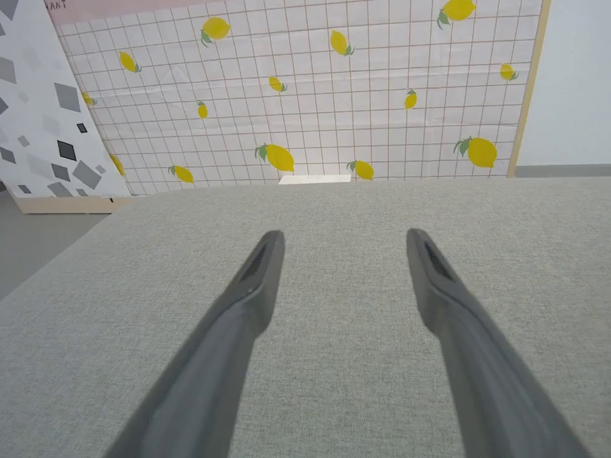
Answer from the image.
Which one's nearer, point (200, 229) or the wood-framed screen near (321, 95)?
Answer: Should be point (200, 229).
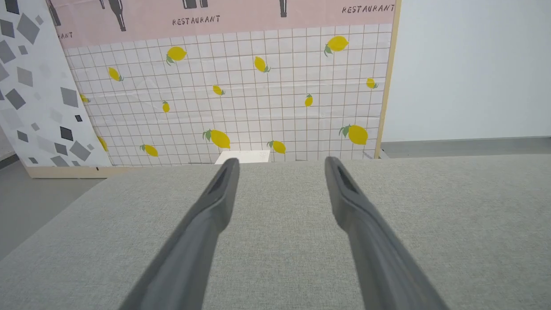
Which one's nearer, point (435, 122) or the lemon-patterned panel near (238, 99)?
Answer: Should be the lemon-patterned panel near (238, 99).
